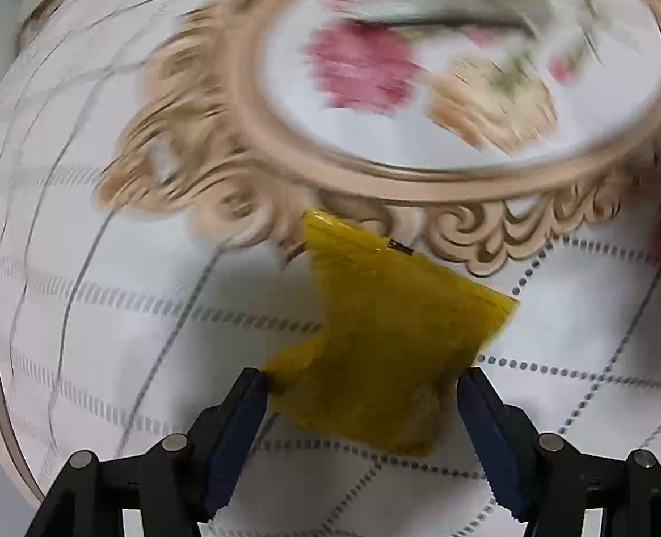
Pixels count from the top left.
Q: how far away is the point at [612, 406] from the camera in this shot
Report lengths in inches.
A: ~4 in
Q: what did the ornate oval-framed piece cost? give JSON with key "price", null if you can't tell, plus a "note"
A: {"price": null, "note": "can't tell the price from a photo"}
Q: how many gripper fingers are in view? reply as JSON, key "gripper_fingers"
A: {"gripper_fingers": 2}
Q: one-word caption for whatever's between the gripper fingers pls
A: Packet
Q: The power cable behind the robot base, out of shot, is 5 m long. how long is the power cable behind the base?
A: The power cable is 5 m long.
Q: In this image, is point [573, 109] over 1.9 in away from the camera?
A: Yes
